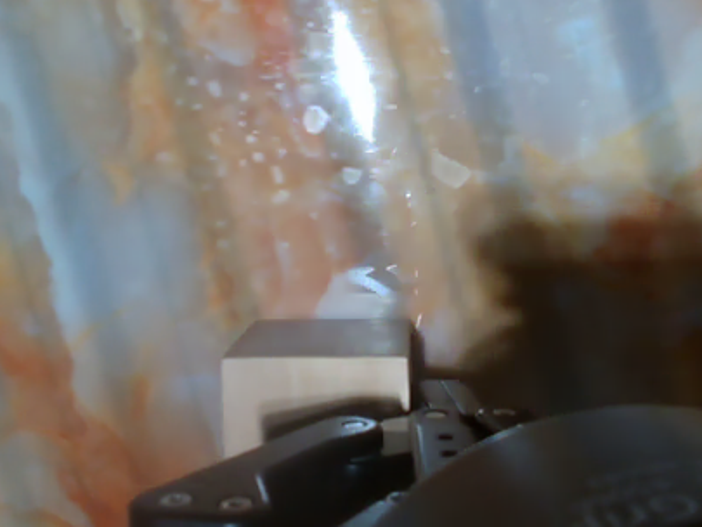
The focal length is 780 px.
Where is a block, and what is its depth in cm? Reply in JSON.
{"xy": [312, 370], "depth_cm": 19.0}
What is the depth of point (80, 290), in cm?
25.7
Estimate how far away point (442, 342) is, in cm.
24.3
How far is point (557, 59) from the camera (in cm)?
23.2
